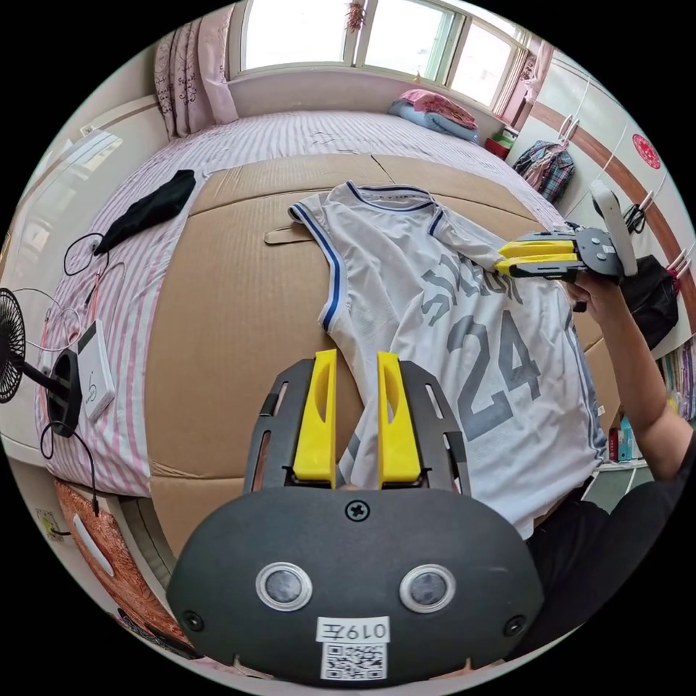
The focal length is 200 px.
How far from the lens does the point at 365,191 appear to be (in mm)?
330

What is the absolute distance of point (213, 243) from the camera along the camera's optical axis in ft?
0.853

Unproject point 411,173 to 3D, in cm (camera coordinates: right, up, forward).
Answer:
(16.0, 47.3, 40.2)

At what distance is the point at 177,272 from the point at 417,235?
0.395 metres

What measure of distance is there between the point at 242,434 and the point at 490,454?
0.894 feet

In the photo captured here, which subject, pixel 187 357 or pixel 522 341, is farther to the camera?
pixel 522 341

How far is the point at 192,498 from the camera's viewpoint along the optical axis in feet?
0.470

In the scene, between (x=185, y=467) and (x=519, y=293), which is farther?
(x=519, y=293)

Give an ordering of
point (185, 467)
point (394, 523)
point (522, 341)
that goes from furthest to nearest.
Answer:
point (522, 341) > point (185, 467) > point (394, 523)

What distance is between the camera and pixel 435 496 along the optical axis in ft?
0.157

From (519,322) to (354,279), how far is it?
26.6cm

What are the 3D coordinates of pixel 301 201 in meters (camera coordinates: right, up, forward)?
(-0.084, 0.257, 0.287)

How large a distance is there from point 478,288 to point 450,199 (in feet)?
0.968

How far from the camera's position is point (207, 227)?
0.899 feet

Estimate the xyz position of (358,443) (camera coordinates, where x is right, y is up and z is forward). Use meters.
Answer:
(0.007, -0.082, 0.175)

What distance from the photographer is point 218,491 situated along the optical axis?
15.3cm

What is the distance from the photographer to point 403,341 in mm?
224

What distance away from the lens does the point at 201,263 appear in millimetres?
244

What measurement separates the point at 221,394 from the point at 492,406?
311 mm

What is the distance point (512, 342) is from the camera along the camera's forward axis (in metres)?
0.242

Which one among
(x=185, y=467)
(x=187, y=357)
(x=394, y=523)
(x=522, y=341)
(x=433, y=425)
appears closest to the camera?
(x=394, y=523)

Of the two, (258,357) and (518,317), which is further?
(518,317)
